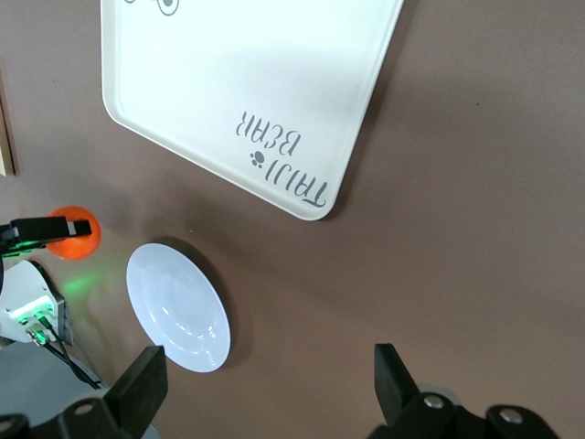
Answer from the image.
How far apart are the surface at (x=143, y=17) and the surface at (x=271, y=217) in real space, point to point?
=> 29.4cm
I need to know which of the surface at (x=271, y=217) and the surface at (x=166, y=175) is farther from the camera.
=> The surface at (x=166, y=175)
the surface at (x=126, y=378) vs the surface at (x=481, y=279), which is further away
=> The surface at (x=481, y=279)
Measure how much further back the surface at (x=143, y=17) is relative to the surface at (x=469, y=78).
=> 15.2cm
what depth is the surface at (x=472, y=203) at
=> 30.9cm
